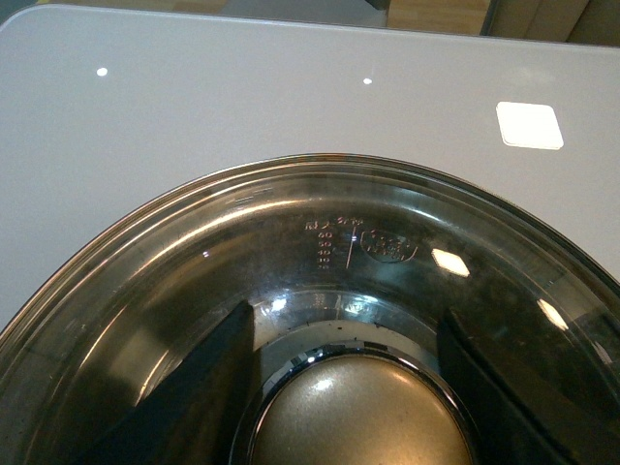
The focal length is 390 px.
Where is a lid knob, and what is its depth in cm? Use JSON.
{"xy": [353, 412], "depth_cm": 7.7}
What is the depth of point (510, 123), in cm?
41.7
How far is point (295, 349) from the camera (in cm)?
8.4
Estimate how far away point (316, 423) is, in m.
0.076
